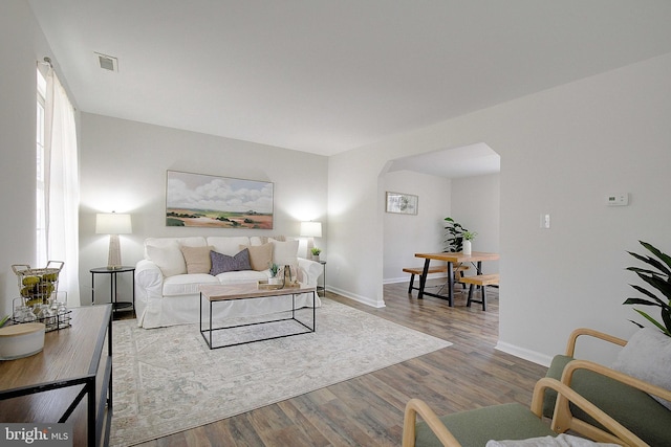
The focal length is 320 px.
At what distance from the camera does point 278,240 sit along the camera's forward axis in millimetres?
5234

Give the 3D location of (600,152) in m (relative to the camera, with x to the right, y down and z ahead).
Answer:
(2.14, -0.58, 2.58)

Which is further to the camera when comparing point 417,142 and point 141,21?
point 417,142

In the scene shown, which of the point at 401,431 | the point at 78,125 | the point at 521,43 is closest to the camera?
the point at 401,431

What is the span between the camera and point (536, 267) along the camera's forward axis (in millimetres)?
2955

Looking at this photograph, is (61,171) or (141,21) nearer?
(141,21)

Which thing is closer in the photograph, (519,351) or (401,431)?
(401,431)

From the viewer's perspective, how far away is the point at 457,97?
3.12 meters

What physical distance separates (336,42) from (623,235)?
2609 mm

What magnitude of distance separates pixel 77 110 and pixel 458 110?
4278 millimetres

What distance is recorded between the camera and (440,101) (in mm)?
3215

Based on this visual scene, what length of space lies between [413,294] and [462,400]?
11.7ft

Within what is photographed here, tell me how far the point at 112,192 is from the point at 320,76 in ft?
10.4

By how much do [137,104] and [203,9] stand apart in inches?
84.6

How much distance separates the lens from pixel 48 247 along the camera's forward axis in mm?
2395

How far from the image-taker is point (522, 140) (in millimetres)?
3064

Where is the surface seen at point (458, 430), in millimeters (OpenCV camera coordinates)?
(468, 788, 1213)

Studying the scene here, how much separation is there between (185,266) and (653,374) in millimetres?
4313

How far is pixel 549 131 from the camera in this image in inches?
113

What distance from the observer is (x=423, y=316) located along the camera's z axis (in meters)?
4.27

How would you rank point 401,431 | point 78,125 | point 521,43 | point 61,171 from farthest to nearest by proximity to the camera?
point 78,125, point 61,171, point 521,43, point 401,431

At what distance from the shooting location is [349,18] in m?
2.00

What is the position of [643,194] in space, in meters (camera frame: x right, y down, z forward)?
(2.29, -0.22, 2.38)
